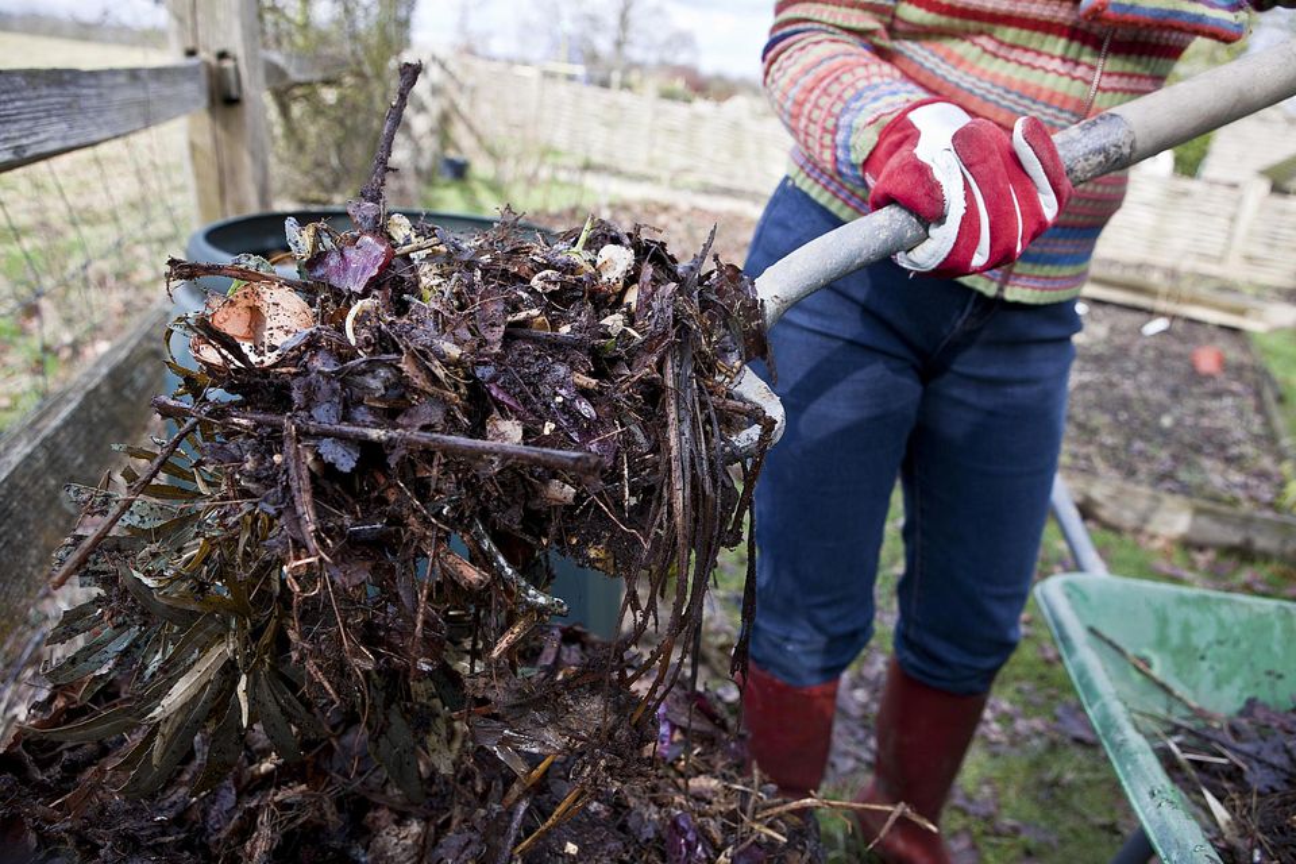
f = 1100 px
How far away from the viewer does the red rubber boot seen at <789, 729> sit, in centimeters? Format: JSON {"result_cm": 108.6}
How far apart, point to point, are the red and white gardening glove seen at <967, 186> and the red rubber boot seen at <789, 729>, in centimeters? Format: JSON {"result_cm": 56.0}
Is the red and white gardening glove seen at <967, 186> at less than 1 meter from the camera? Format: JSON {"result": true}
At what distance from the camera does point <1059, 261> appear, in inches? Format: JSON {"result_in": 38.4}
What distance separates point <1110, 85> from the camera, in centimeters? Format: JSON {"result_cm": 93.6}
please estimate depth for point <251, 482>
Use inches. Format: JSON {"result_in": 24.5}
